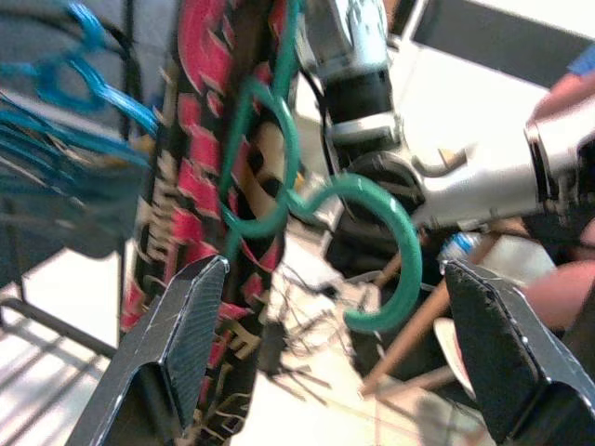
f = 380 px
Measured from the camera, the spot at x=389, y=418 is 112 centimeters away.
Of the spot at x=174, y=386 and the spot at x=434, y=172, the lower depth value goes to the spot at x=174, y=386.
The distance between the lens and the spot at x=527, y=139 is 26 centimeters.
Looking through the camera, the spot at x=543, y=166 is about 25 centimeters away.
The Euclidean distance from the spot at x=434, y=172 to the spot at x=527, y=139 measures 6 centimeters.
